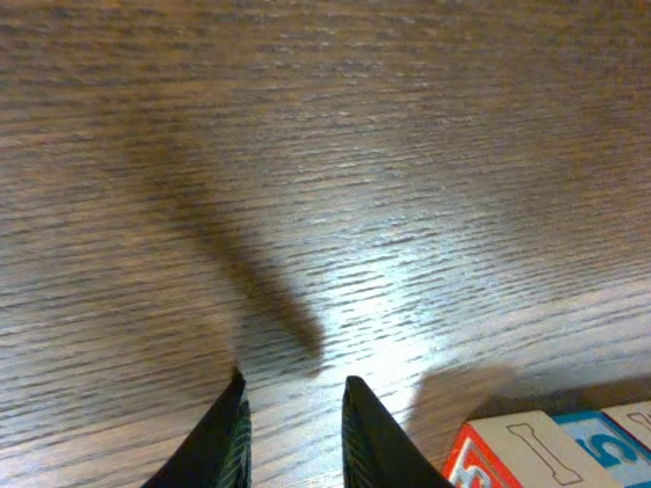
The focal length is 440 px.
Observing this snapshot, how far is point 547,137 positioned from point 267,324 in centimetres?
7.1

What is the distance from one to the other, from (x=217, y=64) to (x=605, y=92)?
0.271ft

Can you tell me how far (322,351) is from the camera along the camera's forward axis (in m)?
0.099

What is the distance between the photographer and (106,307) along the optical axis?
75 millimetres

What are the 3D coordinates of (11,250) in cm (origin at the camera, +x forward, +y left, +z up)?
(6.6, 4.9, -0.1)

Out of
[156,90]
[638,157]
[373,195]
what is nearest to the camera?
[156,90]

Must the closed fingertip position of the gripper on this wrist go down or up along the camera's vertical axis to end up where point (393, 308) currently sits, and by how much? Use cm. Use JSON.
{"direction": "up", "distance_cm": 1.9}

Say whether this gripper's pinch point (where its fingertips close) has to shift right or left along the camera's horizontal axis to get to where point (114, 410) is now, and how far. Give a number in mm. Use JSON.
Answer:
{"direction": "left", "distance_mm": 36}

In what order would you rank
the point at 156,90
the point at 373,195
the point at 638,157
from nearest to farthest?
the point at 156,90, the point at 373,195, the point at 638,157

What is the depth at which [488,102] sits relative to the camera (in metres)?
0.087

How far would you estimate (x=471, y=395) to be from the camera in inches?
5.01

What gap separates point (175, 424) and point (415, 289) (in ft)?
0.198

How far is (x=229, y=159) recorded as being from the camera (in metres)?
0.073

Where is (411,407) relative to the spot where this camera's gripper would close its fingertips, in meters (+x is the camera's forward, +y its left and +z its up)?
(0.025, -0.030, -0.010)

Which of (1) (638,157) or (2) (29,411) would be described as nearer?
(2) (29,411)

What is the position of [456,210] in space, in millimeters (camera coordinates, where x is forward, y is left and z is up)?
(96, -28, 7)

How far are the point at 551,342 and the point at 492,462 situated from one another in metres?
0.038

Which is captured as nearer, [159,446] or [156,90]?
[156,90]

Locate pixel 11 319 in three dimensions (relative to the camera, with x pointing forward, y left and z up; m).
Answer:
(0.070, 0.052, -0.013)

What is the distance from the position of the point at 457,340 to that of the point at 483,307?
1.1 centimetres

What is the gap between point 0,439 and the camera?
0.258ft

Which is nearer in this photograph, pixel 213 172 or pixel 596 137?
pixel 213 172

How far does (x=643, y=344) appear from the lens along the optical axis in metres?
0.151

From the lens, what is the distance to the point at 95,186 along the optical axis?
0.218 feet

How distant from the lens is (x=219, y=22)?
0.208ft

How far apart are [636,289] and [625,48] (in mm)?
74

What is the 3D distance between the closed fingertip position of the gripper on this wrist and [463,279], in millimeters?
48
